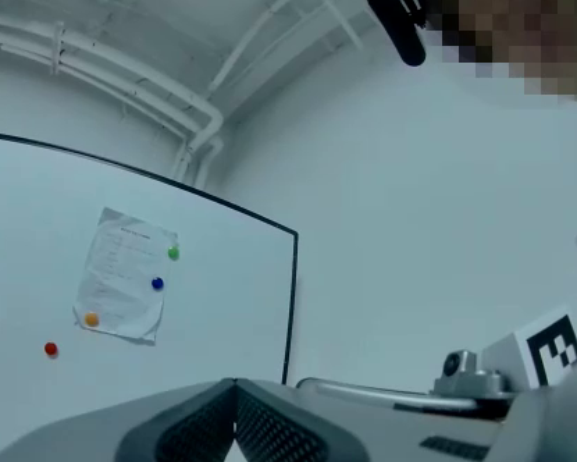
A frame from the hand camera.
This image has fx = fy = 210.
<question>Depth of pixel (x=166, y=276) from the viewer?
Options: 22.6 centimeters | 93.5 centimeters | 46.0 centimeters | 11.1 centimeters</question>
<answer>46.0 centimeters</answer>
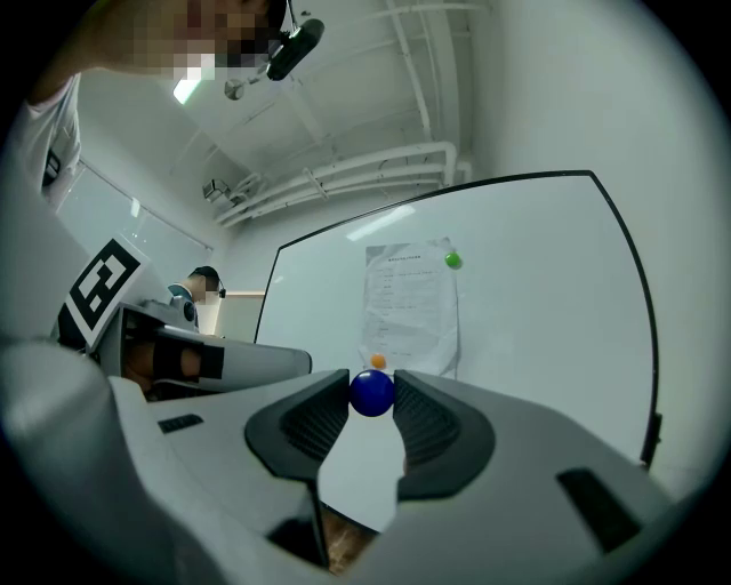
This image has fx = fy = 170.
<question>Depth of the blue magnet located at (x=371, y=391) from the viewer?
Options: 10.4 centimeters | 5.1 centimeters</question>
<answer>10.4 centimeters</answer>
